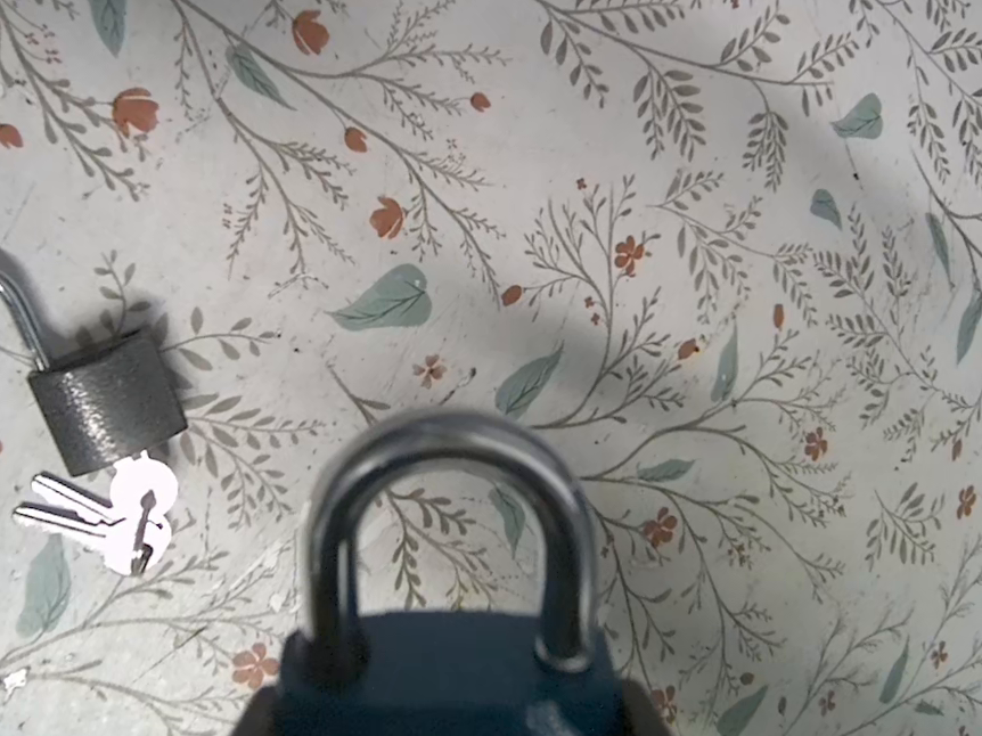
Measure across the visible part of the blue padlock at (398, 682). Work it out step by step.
Physical size: about 3.5 cm
Edges: (280, 682), (618, 682)
Apparent size = 618 - 280 = 338 px
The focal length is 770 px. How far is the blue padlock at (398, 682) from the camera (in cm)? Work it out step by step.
Distance = focal length * physical size / apparent size = 770 * 3.5 / 338 = 8.0 cm
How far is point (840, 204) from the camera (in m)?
0.329
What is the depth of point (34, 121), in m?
0.195
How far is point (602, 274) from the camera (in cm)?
27.9
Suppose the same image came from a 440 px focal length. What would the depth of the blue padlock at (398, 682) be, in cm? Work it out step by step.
Distance = focal length * physical size / apparent size = 440 * 3.5 / 338 = 4.6 cm
